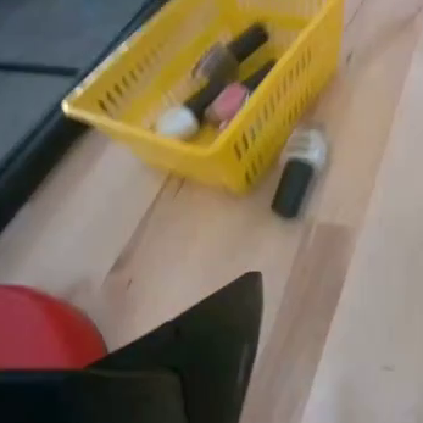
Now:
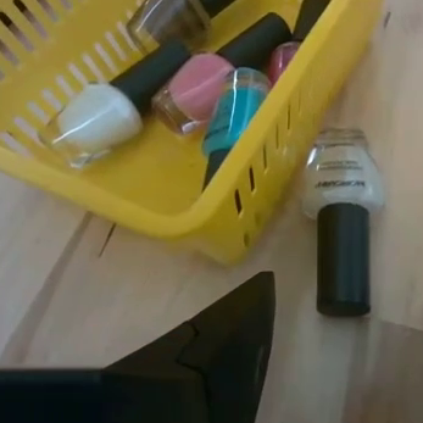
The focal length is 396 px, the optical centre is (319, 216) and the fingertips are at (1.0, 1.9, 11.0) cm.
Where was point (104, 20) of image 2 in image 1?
[180, 70]
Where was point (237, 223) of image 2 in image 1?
[240, 164]
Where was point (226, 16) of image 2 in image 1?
[248, 62]
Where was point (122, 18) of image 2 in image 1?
[190, 69]
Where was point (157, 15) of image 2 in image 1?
[208, 65]
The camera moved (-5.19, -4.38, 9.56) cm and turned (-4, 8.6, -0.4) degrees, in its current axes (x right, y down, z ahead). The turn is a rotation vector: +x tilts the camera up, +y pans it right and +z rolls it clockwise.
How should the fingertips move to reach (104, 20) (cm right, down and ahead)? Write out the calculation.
Same point in image 1: (180, 70)
Lens distortion: small
With the camera's turn undone = (180, 70) rotated by (4, -8.6, 0.4) degrees = (105, 25)
Shift in y = 25 - 20 = 5 px, too small to triangulate
Depth by eye ≈ 15.5 cm
Right of the camera ≈ -8.6 cm
Down from the camera ≈ -7.8 cm
Offset = (right, down, depth) - fingertips = (-8.6, -7.8, 15.5) - (1.0, 1.9, 11.0) = (-9.6, -9.7, 4.5) cm
Between the fingers? no
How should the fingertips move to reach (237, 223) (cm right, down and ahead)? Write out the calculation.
Same point in image 1: (240, 164)
Lens distortion: small
With the camera's turn undone = (240, 164) rotated by (4, -8.6, 0.4) degrees = (175, 132)
Shift in y = 132 - 223 = -91 px
Pixels from centre = 132 - 216 = -84 px
Depth = (focal length * move down - pixels from centre * move ahead) / shift = (396 * (-4.38) - (-84) * 9.56) / (-91) = (-1734.48 - (-803.04)) / (-91) = -931.44 / (-91) = 10.2 cm
Right of the camera = (x - centre x) * depth / focal length = (237 - 319) * 10.2 / 396 = -2.1 cm
Down from the camera = (y - centre y) * depth / focal length = (223 - 216) * 10.2 / 396 = 0.2 cm
Offset = (right, down, depth) - fingertips = (-2.1, 0.2, 10.2) - (1.0, 1.9, 11.0) = (-3.1, -1.7, -0.8) cm
Between the fingers? no
